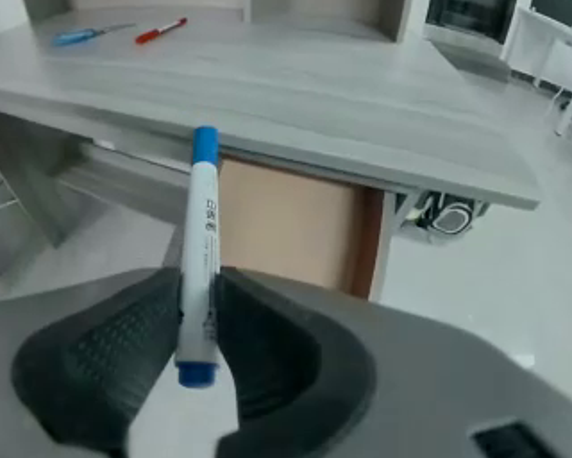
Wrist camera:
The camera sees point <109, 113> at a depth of 0.175 meters.
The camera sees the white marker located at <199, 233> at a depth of 0.125 meters.
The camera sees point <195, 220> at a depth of 0.128 meters.
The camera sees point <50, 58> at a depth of 0.224 meters.
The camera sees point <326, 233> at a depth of 0.311 meters.
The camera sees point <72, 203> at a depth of 0.761 meters.
